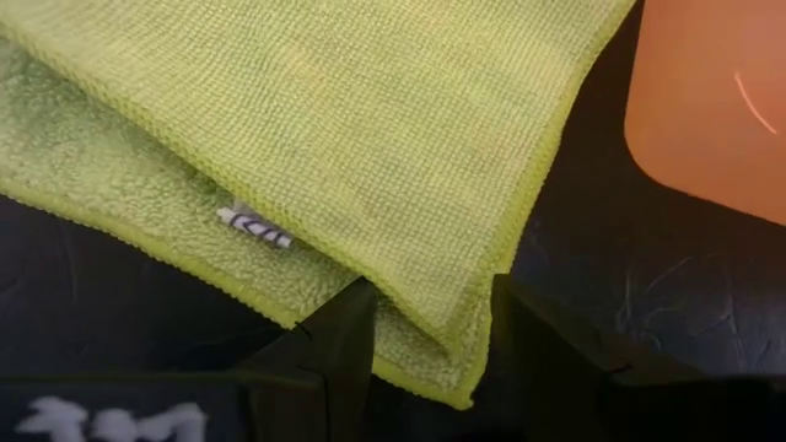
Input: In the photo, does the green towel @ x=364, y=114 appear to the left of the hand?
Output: Yes.
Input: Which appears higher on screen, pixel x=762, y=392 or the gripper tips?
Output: The gripper tips are higher in the image.
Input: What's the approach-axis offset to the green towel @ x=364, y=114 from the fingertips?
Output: Around 0.028 m to go.
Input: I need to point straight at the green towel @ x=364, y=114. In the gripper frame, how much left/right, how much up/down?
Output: You'd move 0.020 m left and 0.044 m up.
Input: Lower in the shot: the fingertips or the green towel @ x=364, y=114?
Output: The fingertips are lower in the shot.
